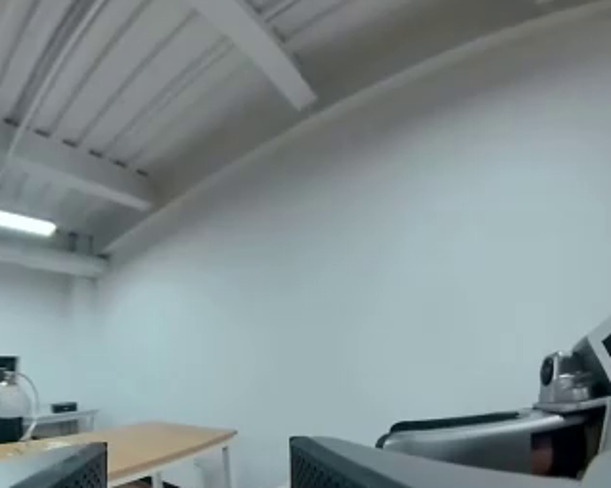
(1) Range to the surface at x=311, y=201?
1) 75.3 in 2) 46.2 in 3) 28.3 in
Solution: 1
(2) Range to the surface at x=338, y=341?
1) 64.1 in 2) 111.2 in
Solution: 1
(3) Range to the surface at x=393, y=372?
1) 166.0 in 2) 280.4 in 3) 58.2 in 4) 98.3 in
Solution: 3
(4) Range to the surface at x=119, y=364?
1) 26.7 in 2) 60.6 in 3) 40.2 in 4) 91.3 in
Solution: 4
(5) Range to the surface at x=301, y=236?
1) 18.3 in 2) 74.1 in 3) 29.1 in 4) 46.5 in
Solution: 2
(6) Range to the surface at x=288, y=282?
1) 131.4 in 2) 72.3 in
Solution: 2
